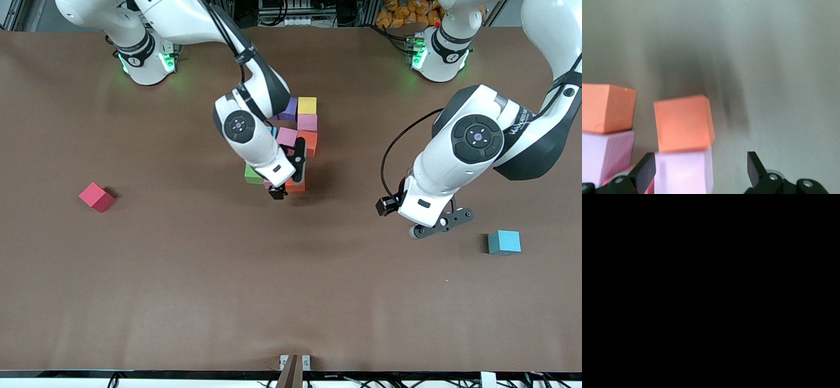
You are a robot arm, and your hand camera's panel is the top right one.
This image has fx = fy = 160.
- the point at (x=715, y=52)/the orange cube at (x=684, y=123) closer to camera: The orange cube at (x=684, y=123)
- the point at (x=764, y=121) z distance from camera: 231 mm
- the point at (x=734, y=74) distance to camera: 243 mm
- the point at (x=753, y=146)–the point at (x=669, y=134) distance: 126 mm
- more distant of the point at (x=808, y=18) / the point at (x=669, y=134): The point at (x=808, y=18)
- the point at (x=753, y=146) camera range: 230 mm
- the point at (x=795, y=149) to the orange cube at (x=684, y=123) dist: 164 mm
